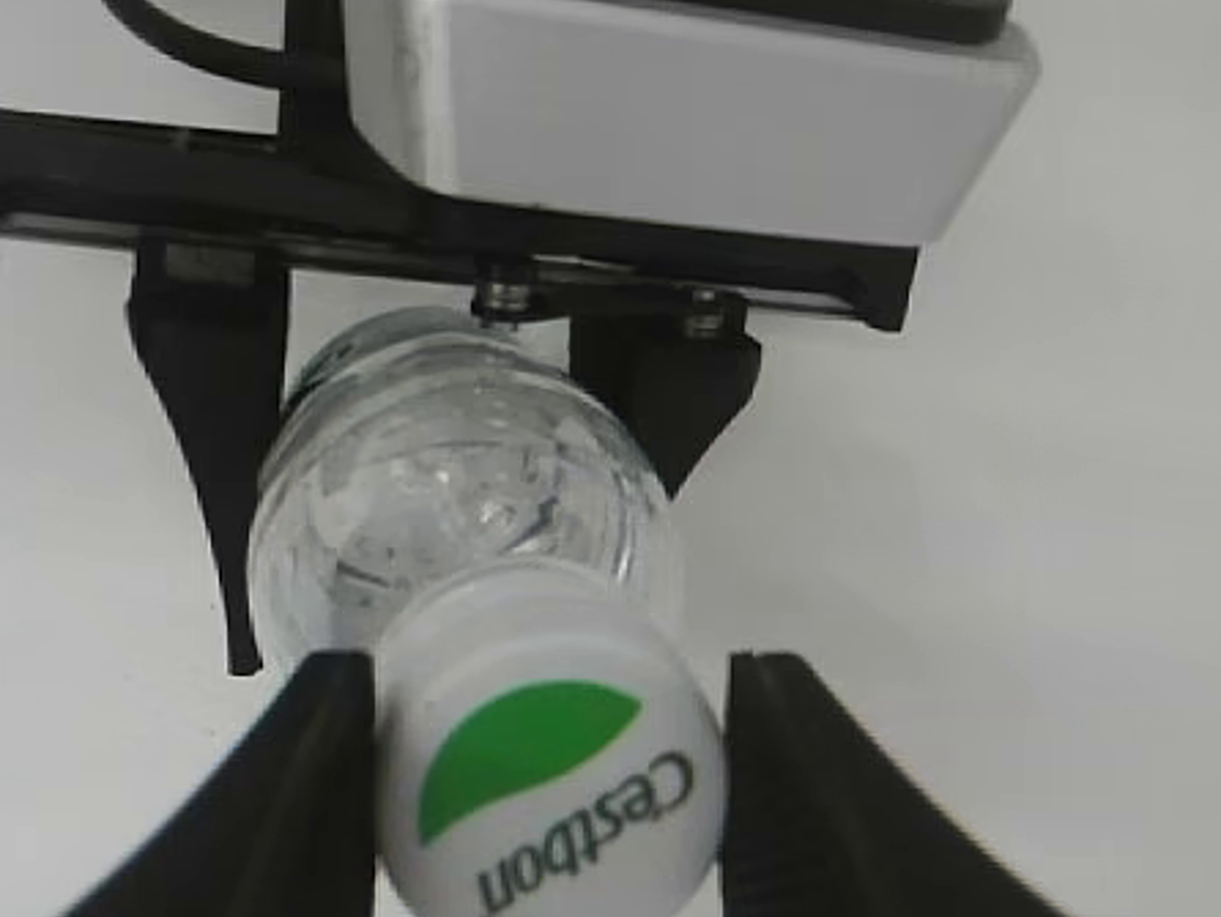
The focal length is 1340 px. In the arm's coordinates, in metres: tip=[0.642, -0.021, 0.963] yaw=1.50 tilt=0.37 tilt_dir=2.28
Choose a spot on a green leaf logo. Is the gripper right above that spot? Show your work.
Green leaf logo: at (516, 745)
Spot straight below the gripper: (555, 756)
Error right in the picture ≈ -0.007 m
Error up in the picture ≈ 0.005 m
Picture right, in the arm's axes = (cos(yaw), sin(yaw)) = (cos(1.50), sin(1.50)) = (0.071, 0.997)
Picture up, in the arm's axes = (-sin(yaw), cos(yaw)) = (-0.997, 0.071)
Move = error right × picture right + error up × picture up = -0.007 × (0.071, 0.997) + 0.005 × (-0.997, 0.071) = (-0.005, -0.007) m
Target = tip + move = (0.642, -0.021) + (-0.005, -0.007) = (0.637, -0.028) m
Length of the move = √((-0.005)² + (-0.007)²) = 0.009 m
Lined up (within 0.02 m)? 0.009 < 0.02, so yes
